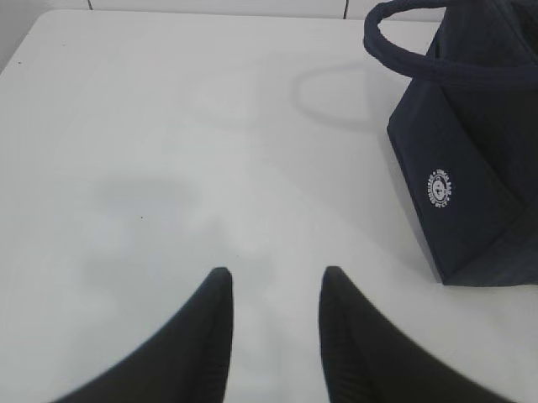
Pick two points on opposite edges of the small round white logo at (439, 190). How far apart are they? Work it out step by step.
Actual size ≈ 2.6 cm
Edges: (439, 169), (439, 207)
Apparent size = 207 − 169 = 38 px
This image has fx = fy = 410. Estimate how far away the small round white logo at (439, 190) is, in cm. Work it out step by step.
Distance = focal length × actual size / apparent size = 410 × 2.6 / 38 = 28.1 cm
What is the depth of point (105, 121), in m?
0.385
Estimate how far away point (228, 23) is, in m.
0.498
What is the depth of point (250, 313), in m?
0.273
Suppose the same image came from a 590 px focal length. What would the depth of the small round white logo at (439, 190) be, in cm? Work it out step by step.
Distance = focal length × actual size / apparent size = 590 × 2.6 / 38 = 40.4 cm
